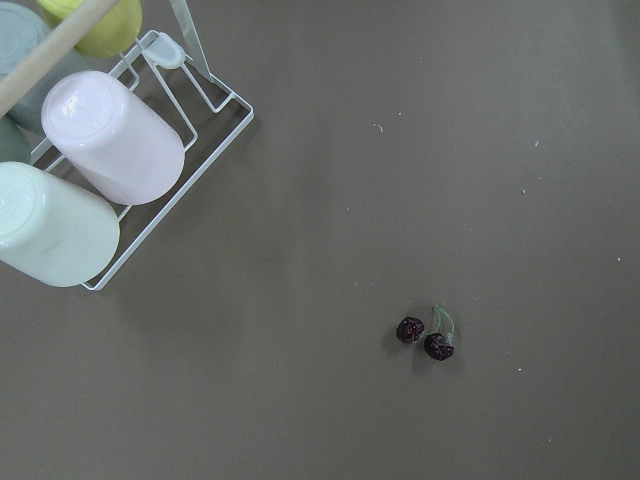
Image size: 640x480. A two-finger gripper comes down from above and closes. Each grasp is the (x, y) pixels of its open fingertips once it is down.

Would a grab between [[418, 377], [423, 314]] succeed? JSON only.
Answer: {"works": false, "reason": "slips"}

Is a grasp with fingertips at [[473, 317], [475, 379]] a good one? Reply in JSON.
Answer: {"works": false, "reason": "misses"}

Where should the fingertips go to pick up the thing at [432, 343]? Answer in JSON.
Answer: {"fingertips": [[433, 370], [441, 321]]}

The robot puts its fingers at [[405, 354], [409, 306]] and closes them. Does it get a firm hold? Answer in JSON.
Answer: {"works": true}

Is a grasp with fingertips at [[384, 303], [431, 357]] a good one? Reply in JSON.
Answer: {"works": false, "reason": "blocked"}

